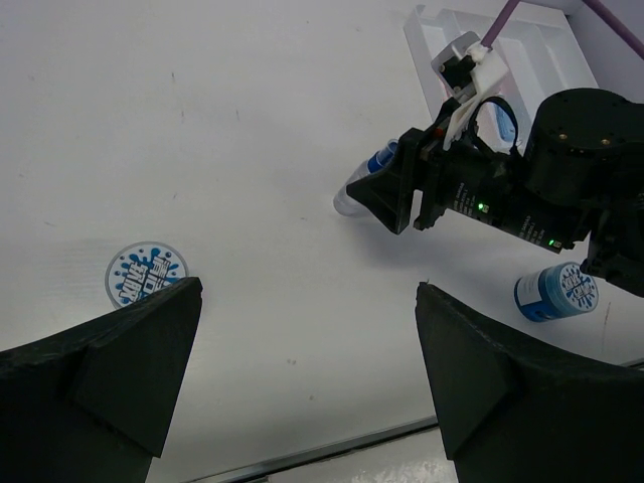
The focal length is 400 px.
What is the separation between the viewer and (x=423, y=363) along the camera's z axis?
445 mm

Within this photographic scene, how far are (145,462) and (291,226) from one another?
0.352 metres

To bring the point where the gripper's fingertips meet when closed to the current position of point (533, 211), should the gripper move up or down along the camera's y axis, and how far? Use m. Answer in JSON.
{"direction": "up", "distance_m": 0.042}

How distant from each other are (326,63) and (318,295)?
33.2 centimetres

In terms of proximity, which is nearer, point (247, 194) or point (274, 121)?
point (247, 194)

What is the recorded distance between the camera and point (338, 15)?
0.596 metres

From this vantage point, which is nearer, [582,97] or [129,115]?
[582,97]

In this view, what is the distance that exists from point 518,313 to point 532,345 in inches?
18.99

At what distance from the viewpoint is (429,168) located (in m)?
0.320

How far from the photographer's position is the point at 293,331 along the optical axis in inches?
16.10

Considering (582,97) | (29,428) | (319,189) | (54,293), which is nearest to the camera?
(29,428)

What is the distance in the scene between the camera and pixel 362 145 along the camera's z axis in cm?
52.4

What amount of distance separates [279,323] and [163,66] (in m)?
0.331

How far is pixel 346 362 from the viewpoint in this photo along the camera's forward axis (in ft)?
1.366

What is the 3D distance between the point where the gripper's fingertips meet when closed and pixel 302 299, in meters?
0.278

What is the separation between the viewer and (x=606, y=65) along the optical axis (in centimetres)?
79.6

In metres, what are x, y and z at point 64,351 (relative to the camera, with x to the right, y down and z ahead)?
(-0.052, 0.021, 0.078)

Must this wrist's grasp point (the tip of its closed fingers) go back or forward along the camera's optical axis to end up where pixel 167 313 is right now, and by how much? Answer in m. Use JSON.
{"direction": "back", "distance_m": 0.031}

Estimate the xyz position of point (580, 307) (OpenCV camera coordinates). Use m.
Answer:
(0.302, 0.073, 0.458)

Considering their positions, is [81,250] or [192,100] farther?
[192,100]

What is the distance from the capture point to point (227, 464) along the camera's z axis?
0.349m

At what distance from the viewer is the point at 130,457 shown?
0.318 feet

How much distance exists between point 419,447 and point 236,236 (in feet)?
0.949

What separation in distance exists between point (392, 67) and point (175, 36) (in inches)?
12.18

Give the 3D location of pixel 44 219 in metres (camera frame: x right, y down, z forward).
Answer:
(-0.260, -0.024, 0.367)

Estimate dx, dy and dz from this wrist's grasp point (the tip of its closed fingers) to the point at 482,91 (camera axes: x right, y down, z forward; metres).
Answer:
(0.121, -0.127, 0.131)

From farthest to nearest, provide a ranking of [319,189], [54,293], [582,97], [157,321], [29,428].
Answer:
[319,189], [54,293], [582,97], [157,321], [29,428]
